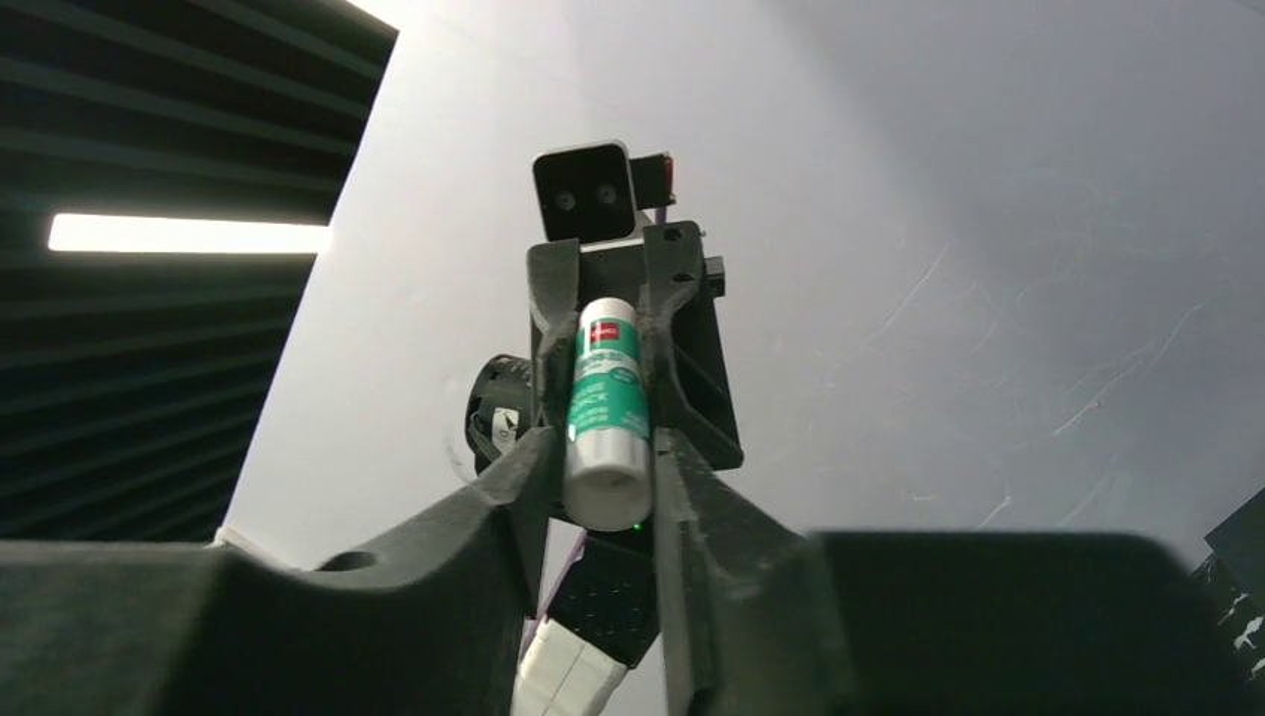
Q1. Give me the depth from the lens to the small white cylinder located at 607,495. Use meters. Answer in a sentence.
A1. Along the camera's viewing axis, the small white cylinder located at 607,495 is 0.133 m out.

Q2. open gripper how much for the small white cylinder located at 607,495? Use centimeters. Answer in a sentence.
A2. Edge to edge, the small white cylinder located at 607,495 spans 1.7 cm.

